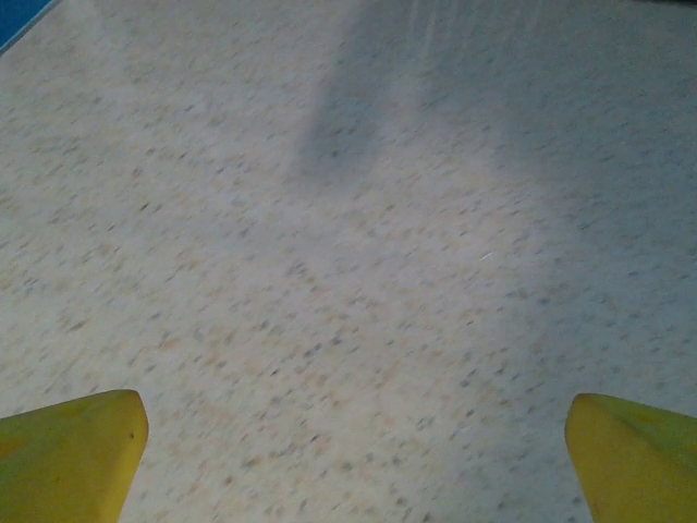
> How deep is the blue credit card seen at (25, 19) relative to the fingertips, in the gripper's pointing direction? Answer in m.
0.265 meters.
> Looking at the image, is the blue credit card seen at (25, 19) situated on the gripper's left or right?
Left.
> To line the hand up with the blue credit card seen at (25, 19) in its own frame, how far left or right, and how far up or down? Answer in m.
Left 0.230 meters, then up 0.090 meters.
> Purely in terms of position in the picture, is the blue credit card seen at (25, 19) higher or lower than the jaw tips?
Higher.
